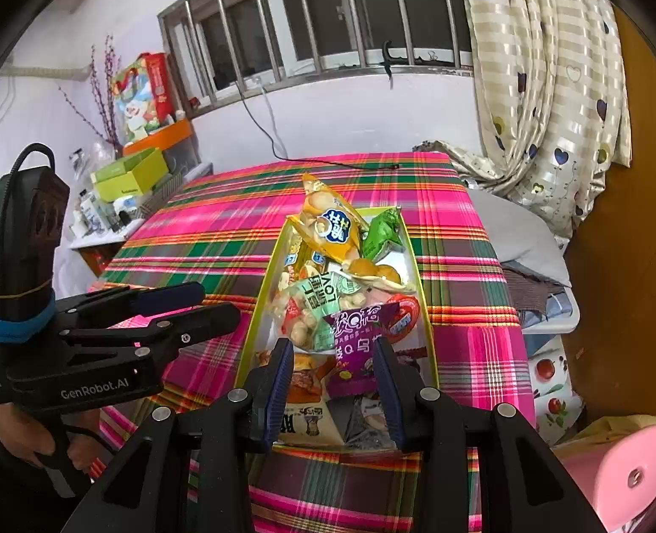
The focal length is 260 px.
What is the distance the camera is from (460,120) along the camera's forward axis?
62.9cm

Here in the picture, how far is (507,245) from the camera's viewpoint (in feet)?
1.829

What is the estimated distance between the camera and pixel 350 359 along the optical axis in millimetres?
163

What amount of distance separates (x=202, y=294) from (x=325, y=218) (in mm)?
142

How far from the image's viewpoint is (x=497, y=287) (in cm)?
24.3

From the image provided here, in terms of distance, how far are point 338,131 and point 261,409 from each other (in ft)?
2.779

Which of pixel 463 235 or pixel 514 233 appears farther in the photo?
pixel 514 233

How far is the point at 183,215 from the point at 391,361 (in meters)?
0.598

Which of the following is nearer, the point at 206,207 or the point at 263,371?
the point at 263,371

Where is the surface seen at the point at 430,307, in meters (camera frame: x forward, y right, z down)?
(0.245, 0.102, 0.040)

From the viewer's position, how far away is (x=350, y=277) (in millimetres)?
223

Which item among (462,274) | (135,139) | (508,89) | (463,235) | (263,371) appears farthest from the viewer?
(135,139)

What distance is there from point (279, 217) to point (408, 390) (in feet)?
1.270

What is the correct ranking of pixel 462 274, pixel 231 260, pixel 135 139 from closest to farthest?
pixel 462 274
pixel 231 260
pixel 135 139

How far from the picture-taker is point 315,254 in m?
0.294

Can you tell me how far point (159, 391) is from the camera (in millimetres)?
82

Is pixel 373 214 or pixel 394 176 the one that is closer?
pixel 373 214

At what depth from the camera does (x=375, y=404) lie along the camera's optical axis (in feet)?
0.525

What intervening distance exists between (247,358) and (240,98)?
0.895 m

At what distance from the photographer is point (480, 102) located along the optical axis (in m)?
0.527

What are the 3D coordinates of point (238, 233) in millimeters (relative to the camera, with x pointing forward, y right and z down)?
(418, -150, -56)

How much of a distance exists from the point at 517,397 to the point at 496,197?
2.218 ft

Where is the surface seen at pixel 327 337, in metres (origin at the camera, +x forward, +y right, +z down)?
(0.206, 0.000, 0.057)
